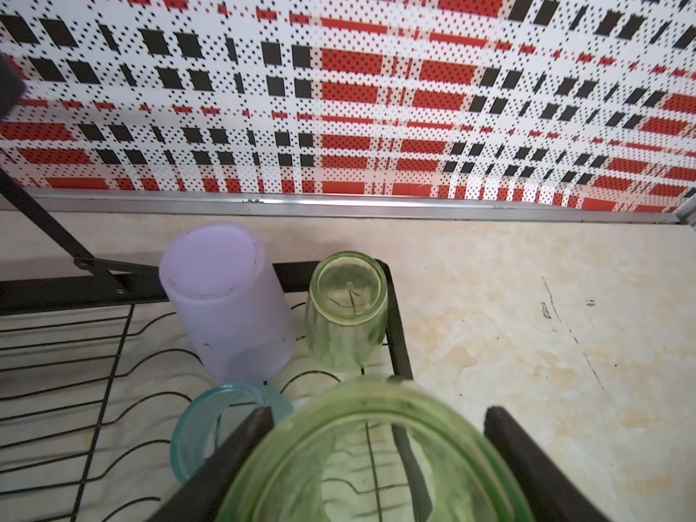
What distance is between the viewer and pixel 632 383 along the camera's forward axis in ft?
1.06

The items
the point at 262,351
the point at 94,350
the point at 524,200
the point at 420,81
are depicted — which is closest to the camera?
the point at 262,351

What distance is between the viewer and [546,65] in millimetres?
333

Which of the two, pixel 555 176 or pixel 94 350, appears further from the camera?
pixel 555 176

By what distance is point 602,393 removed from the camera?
1.040ft

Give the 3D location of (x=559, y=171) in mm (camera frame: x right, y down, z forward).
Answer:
(363, -144, 467)

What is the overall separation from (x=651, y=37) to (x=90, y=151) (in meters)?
0.69

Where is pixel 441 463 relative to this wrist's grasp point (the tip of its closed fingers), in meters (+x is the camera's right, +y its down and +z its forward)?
(0.017, 0.005, -0.012)

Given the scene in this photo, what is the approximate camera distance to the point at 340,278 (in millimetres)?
245

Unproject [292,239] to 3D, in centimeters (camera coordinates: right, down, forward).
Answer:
(-7.1, -2.7, 40.4)

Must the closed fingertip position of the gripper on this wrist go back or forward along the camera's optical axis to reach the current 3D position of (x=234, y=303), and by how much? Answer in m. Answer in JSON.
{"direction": "forward", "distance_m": 0.093}

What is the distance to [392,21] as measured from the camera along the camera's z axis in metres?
0.30

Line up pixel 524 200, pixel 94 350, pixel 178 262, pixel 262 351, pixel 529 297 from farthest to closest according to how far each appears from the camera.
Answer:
1. pixel 524 200
2. pixel 529 297
3. pixel 94 350
4. pixel 262 351
5. pixel 178 262

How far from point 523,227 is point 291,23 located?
1.340 feet

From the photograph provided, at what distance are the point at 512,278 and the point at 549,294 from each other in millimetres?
54

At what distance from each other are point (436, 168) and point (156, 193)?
0.42 meters

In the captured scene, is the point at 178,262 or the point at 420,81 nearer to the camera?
the point at 178,262

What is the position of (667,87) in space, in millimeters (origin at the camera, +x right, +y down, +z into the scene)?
(429, -218, 348)

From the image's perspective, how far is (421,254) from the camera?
0.40m

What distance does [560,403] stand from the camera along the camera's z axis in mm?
310

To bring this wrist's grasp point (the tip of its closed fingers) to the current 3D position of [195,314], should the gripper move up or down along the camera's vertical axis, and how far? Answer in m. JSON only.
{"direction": "up", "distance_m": 0.019}

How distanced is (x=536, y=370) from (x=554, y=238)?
22.1 centimetres

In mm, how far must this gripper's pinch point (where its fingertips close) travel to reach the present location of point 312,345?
192

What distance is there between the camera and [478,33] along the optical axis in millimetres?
306

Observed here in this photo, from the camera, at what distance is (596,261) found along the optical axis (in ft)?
1.38

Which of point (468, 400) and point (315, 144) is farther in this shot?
point (315, 144)

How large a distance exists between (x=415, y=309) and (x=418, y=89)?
0.26 m
